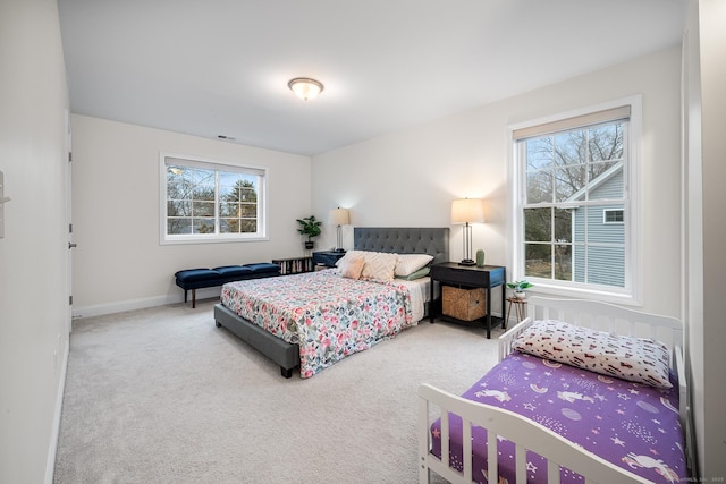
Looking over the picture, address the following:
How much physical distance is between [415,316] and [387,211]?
1936 millimetres

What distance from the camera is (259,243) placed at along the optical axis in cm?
568

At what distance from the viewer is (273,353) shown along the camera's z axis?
2545mm

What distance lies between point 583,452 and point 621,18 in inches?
112

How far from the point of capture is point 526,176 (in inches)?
140

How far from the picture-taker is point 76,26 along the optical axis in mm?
2264

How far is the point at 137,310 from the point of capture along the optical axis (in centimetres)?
436

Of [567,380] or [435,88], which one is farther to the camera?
[435,88]

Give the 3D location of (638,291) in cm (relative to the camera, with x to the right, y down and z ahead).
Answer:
(244, 44, 277)

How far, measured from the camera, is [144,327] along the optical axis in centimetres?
364

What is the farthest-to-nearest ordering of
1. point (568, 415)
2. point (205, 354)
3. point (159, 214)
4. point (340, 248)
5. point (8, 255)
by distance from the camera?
1. point (340, 248)
2. point (159, 214)
3. point (205, 354)
4. point (568, 415)
5. point (8, 255)

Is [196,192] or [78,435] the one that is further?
[196,192]

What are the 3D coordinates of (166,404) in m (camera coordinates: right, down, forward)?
(-1.33, 1.10, 2.11)

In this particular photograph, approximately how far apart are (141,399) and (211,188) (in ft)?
12.4

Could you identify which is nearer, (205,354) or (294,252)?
(205,354)

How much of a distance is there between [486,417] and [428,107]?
357 cm

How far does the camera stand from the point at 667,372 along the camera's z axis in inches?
59.6

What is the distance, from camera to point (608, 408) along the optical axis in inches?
52.3

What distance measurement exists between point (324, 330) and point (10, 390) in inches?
74.5

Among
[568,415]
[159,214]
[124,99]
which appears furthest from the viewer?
[159,214]

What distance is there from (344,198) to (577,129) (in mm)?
3579

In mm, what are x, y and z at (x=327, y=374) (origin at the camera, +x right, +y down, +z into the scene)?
(-289, 1074, 2521)

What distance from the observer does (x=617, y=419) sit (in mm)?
1253
